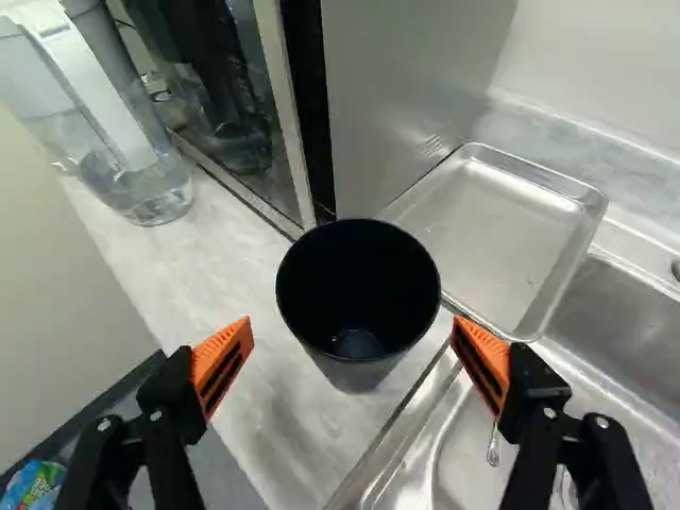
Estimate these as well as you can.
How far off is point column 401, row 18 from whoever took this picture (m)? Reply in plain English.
That's 0.188 m.
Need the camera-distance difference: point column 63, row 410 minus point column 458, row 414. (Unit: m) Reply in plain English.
Around 0.636 m deeper.
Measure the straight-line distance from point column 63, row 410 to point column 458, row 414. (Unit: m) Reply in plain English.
Close to 1.374 m.
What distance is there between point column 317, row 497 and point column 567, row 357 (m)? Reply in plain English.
Close to 0.481 m.
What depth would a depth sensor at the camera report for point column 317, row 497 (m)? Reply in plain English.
About 0.210 m from the camera.
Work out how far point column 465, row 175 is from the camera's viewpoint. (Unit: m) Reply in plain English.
Around 0.452 m.
